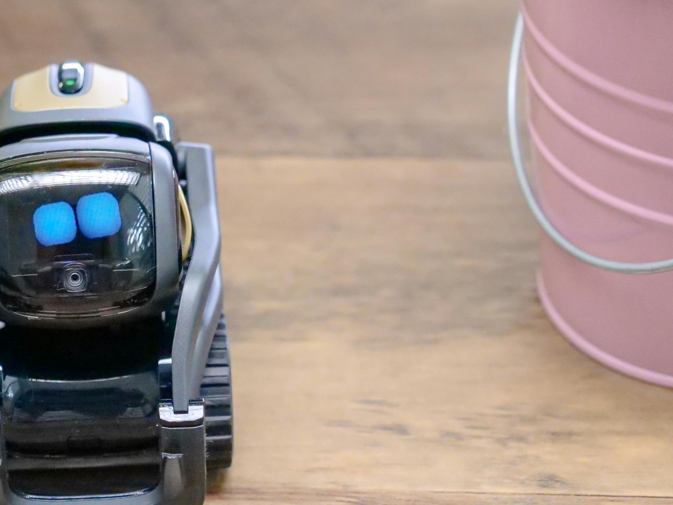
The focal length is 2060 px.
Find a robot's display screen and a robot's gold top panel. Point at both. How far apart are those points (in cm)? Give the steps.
Robot's display screen: pixel (73, 232), depth ≈ 41.3 cm
Robot's gold top panel: pixel (86, 99), depth ≈ 43.8 cm
Difference in the image plane ≈ 2.9 cm
Depth difference = 43.8 - 41.3 = 2.5 cm
Straight-line distance = sqrt(difference in the image plane^2 + depth difference^2) = sqrt(2.9^2 + 2.5^2) = 3.8 cm
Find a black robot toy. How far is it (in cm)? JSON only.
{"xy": [80, 313], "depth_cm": 42.1}
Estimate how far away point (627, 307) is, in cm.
45.7
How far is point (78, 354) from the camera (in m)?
0.44
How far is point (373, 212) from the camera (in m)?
0.51
